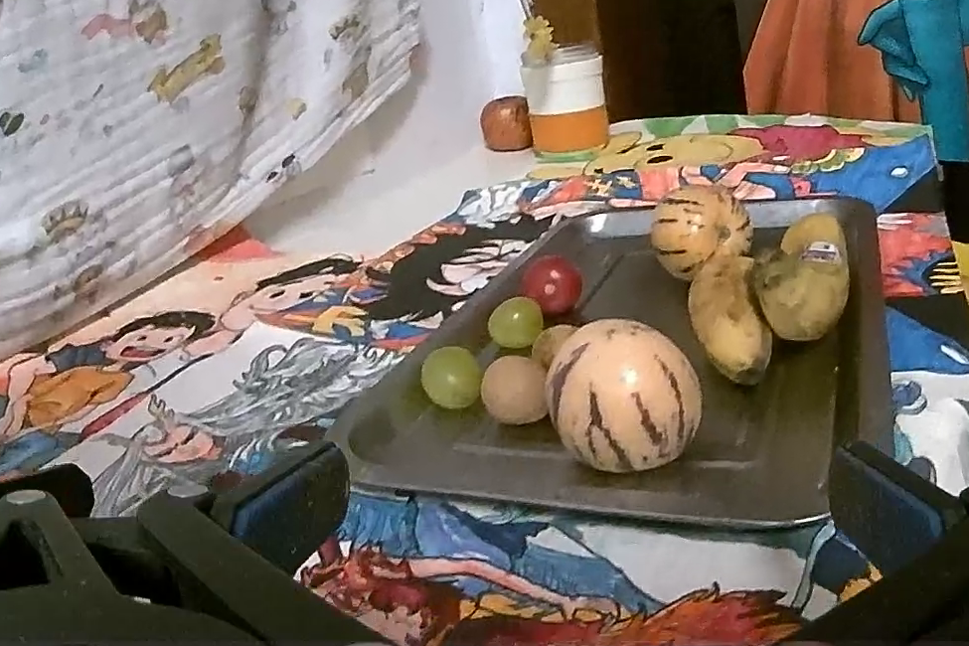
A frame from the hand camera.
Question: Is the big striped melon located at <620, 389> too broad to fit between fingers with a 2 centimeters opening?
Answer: yes

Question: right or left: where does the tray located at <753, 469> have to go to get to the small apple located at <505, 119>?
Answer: left

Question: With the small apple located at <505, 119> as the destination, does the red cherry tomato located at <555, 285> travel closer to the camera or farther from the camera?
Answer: farther

